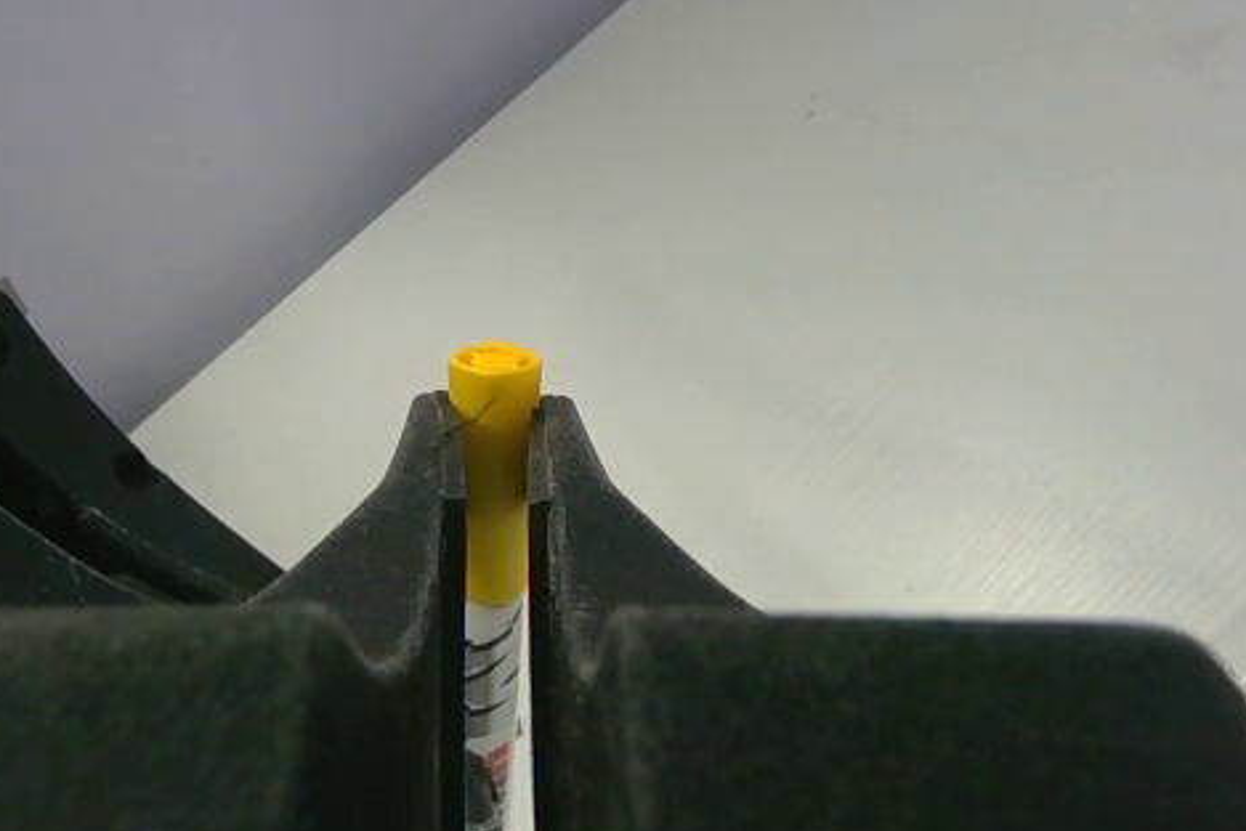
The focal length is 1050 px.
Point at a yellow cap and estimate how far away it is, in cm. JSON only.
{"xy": [495, 375], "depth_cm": 13.3}
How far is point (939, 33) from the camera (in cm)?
55.3
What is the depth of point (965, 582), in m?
0.352
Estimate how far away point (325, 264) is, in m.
0.759
